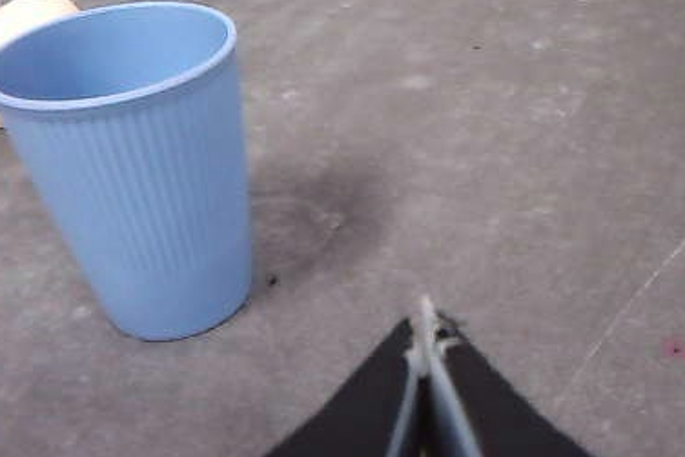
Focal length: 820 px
- If only the right half of the picture were kept, would the cup be cropped out?
(1) no
(2) yes
- (2)
- If the robot turns its camera a little to the right, does the cup move toward the middle of the view?
(1) no
(2) yes
- (1)
